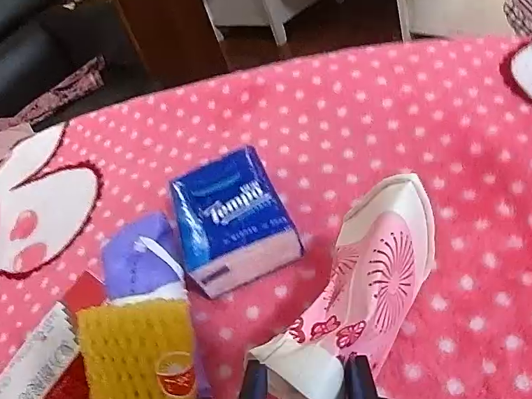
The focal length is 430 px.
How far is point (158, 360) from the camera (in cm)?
15.3
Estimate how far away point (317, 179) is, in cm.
24.3
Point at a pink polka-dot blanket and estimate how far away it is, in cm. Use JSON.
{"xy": [514, 219], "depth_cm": 19.2}
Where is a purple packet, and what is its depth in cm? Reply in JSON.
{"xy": [137, 261], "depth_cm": 19.1}
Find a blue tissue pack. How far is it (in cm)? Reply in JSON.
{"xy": [235, 219], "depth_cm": 20.0}
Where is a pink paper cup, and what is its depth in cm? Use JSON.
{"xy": [368, 289], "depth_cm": 12.7}
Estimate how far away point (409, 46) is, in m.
0.28
